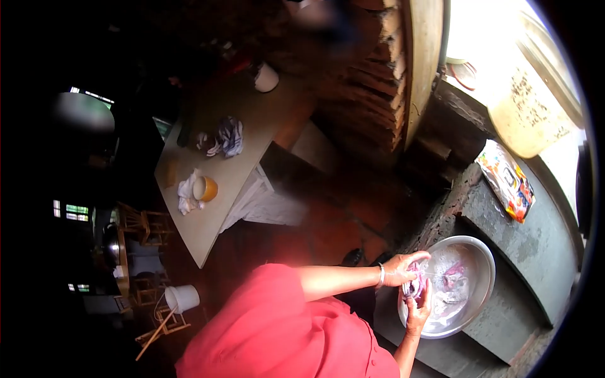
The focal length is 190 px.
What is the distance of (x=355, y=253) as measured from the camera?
1.095m

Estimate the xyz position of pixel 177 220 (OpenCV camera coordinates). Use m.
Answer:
(-0.531, 0.145, 0.754)

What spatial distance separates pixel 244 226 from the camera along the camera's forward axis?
1.466 meters

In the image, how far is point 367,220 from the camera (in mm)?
1068

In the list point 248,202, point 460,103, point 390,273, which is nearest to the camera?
point 390,273

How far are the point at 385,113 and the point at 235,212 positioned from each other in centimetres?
61.9

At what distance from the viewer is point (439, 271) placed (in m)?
0.445

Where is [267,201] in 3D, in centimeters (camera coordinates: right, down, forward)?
(-12.5, 5.9, 87.4)

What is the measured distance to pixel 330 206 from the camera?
3.744ft

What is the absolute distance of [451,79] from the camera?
38.2 cm

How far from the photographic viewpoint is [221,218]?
624 mm

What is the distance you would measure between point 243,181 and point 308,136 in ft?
1.110

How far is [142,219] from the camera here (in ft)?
5.009

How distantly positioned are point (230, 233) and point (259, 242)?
288 mm

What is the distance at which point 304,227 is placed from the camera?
123.6cm

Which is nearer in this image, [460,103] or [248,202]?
[460,103]

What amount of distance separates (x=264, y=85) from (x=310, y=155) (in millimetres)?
393

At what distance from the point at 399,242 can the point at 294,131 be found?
2.882 ft

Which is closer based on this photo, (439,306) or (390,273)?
(390,273)

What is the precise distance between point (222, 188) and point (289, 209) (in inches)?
20.78

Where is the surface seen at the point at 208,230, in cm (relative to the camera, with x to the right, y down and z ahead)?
(-31.1, 15.2, 64.3)

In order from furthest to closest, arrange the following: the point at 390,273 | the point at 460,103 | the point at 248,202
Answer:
the point at 248,202 → the point at 460,103 → the point at 390,273
